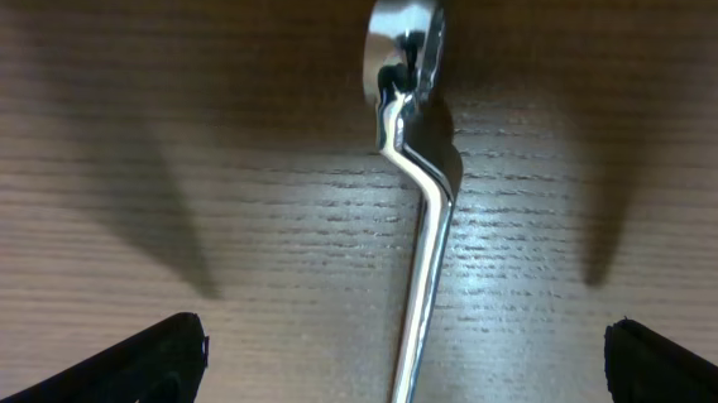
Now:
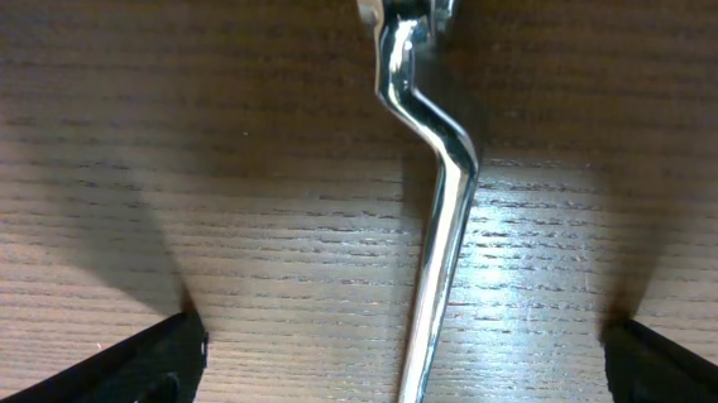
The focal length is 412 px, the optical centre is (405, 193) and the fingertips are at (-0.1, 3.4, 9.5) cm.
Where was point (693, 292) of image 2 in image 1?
[638, 295]
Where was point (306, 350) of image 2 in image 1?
[312, 349]
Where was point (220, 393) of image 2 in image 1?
[233, 389]
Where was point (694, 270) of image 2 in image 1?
[639, 278]
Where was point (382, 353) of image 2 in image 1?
[379, 351]
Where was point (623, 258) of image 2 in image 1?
[580, 267]
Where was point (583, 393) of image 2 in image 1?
[554, 385]
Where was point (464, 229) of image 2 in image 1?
[447, 245]
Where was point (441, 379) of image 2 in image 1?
[430, 374]
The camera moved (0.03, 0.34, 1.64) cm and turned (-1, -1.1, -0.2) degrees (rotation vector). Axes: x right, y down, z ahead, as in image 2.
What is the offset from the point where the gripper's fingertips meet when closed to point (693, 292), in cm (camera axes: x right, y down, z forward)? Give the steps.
In image 1: (638, 295)
Lens distortion: small
With the camera's turn undone = (638, 295) rotated by (1, 1.1, 0.2) degrees = (647, 289)
Shift in x = 647 - 693 = -46 px
Pixels from centre = 647 - 405 = 242 px
Depth = (focal length * move right - pixels from centre * move ahead) / shift = (412 * 0.03 - 242 * 1.64) / (-46) = (12.36 - 396.88) / (-46) = -384.52 / (-46) = 8.4 cm
Right of the camera = (x - centre x) * depth / focal length = (693 - 405) * 8.4 / 412 = 5.9 cm
Down from the camera = (y - centre y) * depth / focal length = (292 - 193) * 8.4 / 412 = 2.0 cm
From the fingertips = (right, down, depth) - fingertips = (5.9, 2.0, 8.4) - (-0.1, 3.4, 9.5) = (6.0, -1.4, -1.1) cm
Between the fingers? no
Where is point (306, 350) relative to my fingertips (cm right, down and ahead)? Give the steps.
In image 1: (312, 349)
Lens distortion: small
With the camera's turn undone = (312, 349) rotated by (1, 1.1, 0.2) degrees = (320, 340)
Shift in x = 320 - 306 = 14 px
Pixels from centre = 320 - 405 = -85 px
Depth = (focal length * move right - pixels from centre * move ahead) / shift = (412 * 0.03 - (-85) * 1.64) / 14 = (12.36 - (-139.4)) / 14 = 151.76 / 14 = 10.8 cm
Right of the camera = (x - centre x) * depth / focal length = (306 - 405) * 10.8 / 412 = -2.6 cm
Down from the camera = (y - centre y) * depth / focal length = (350 - 193) * 10.8 / 412 = 4.1 cm
From the fingertips = (right, down, depth) - fingertips = (-2.6, 4.1, 10.8) - (-0.1, 3.4, 9.5) = (-2.5, 0.7, 1.3) cm
Between the fingers? maybe
